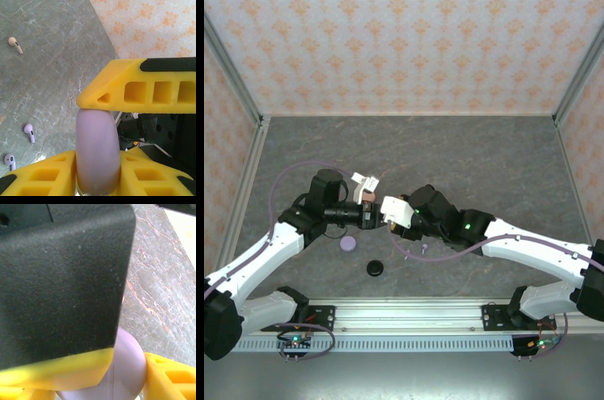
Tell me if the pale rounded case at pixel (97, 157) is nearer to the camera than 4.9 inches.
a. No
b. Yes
b. Yes
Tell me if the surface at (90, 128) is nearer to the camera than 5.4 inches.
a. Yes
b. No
a. Yes
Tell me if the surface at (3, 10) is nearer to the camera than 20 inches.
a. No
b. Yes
b. Yes
